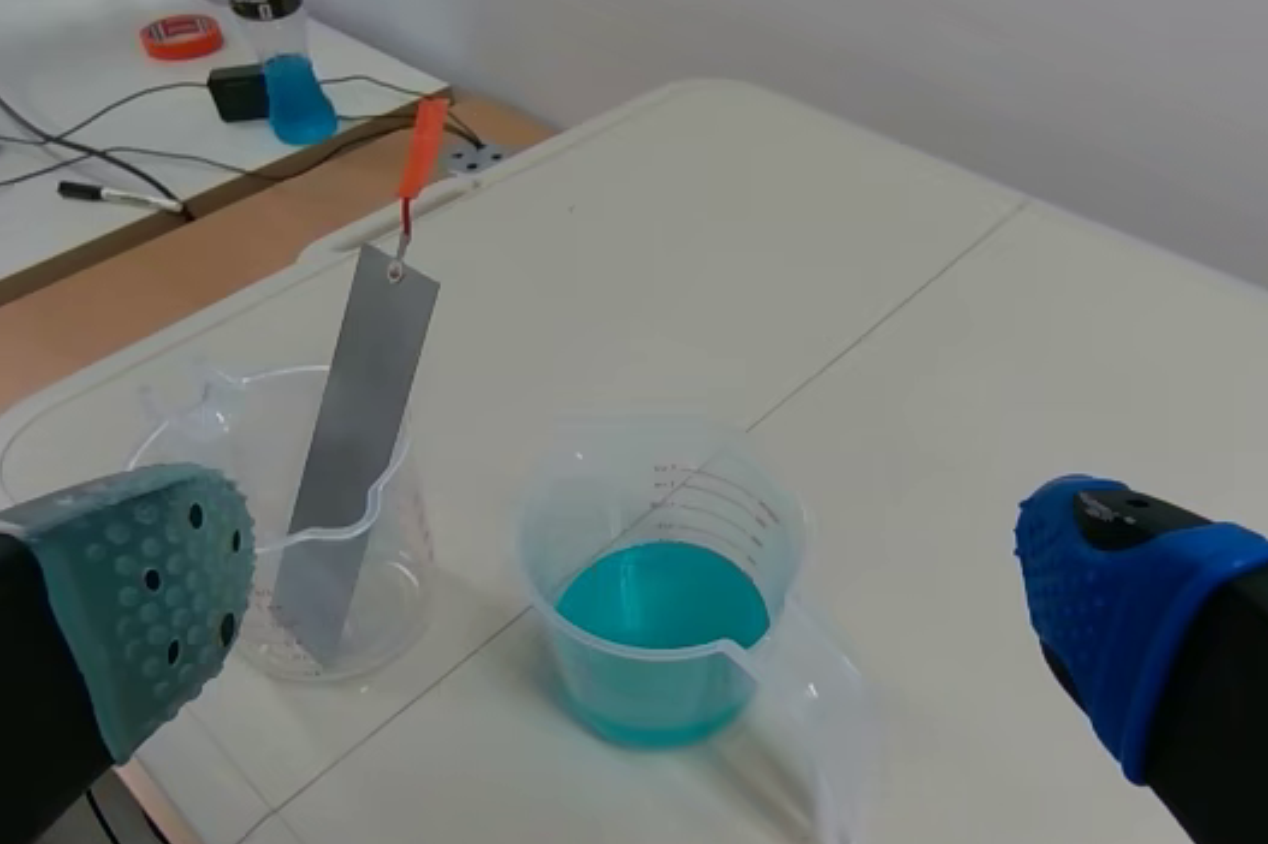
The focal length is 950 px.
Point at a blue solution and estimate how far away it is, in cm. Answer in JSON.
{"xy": [304, 116], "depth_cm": 99.3}
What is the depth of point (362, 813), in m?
0.329
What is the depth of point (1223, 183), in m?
0.641
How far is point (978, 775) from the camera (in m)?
0.350
